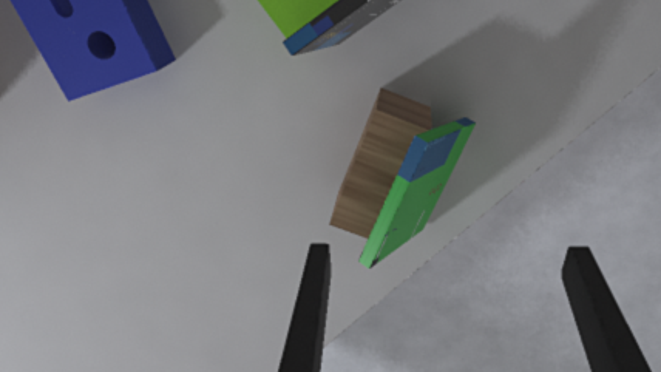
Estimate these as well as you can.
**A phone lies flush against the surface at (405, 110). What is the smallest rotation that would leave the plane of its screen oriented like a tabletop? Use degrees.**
90 degrees

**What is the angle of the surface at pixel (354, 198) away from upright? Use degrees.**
90 degrees

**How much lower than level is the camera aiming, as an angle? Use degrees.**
62 degrees

